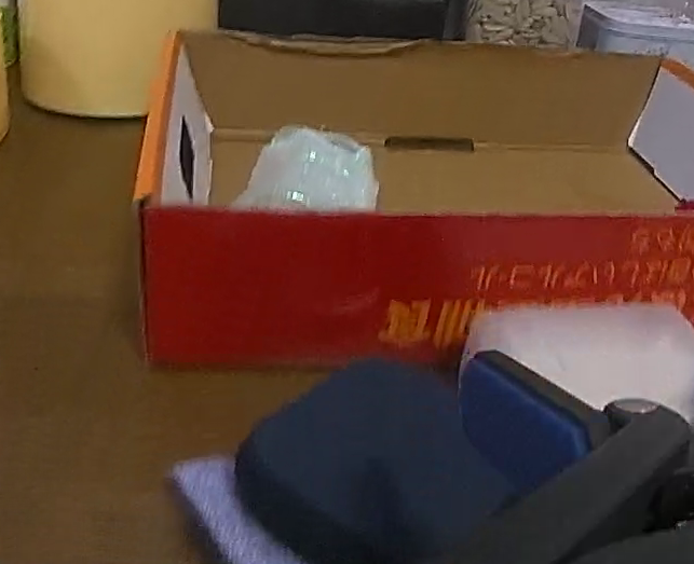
### Find the depth of the spot at (107, 441). Tell me briefly.
I'd say 0.263 m.

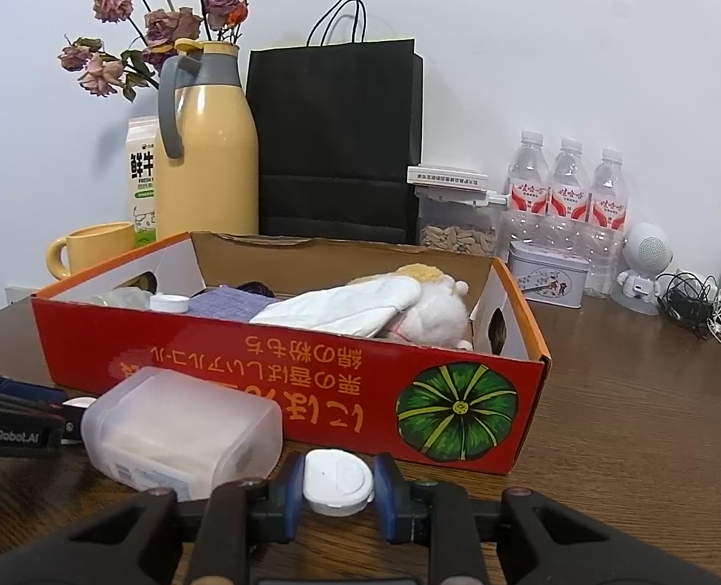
### Find the depth of the spot at (473, 279). Tell me briefly.
I'd say 0.398 m.

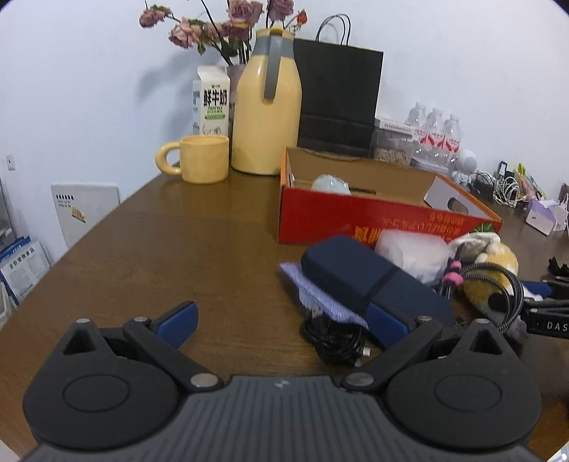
### Find the depth of the spot at (415, 249). Tell me briefly.
I'd say 0.255 m.

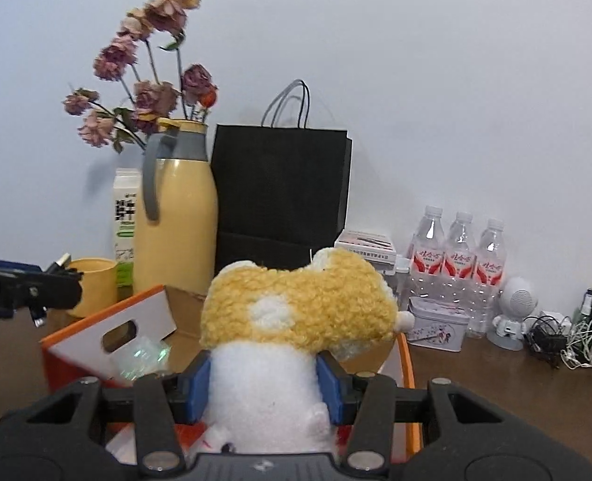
### Find the depth of the spot at (513, 214). Tell me briefly.
I'd say 0.592 m.

